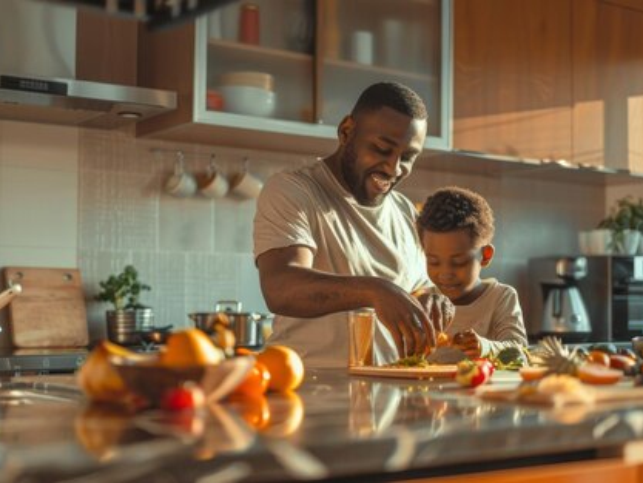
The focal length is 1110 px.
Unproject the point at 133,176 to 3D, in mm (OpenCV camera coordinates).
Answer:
(-657, -226, 3883)

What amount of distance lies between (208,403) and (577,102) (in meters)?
3.69

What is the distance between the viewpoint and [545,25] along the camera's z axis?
4.58 meters

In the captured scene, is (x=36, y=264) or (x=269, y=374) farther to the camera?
(x=36, y=264)

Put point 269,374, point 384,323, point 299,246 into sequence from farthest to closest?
point 299,246 > point 384,323 > point 269,374

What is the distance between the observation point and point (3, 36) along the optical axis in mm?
3384

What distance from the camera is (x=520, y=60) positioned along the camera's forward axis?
449 centimetres

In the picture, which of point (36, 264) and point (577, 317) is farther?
point (577, 317)

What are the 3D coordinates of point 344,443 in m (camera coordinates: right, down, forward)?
(0.02, 0.19, 1.02)

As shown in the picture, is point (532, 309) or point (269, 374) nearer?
point (269, 374)

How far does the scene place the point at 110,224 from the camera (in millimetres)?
3836

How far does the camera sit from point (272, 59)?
3845 millimetres

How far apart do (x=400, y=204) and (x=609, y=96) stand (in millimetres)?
2482

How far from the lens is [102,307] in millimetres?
3813

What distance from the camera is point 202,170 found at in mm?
3999

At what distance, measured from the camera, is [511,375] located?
1823 millimetres

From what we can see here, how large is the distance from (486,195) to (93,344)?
6.30 ft

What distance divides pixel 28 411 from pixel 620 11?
4087 millimetres

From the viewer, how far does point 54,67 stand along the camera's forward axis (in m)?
3.44

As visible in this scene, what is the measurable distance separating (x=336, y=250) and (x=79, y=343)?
1594 mm

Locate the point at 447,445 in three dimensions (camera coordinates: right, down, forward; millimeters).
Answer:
(125, 202, 1094)

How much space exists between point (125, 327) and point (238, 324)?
368 millimetres

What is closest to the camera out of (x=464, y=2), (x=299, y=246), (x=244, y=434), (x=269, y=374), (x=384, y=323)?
(x=244, y=434)
